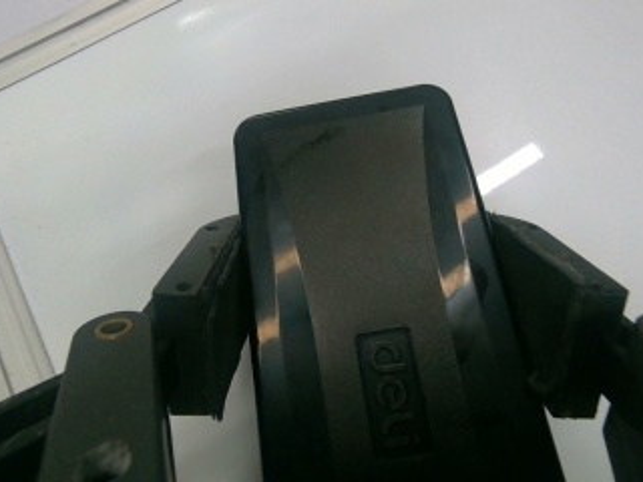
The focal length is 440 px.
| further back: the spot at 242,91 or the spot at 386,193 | The spot at 242,91 |
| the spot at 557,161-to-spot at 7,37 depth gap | 0.03 metres |
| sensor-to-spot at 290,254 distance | 0.08 metres |
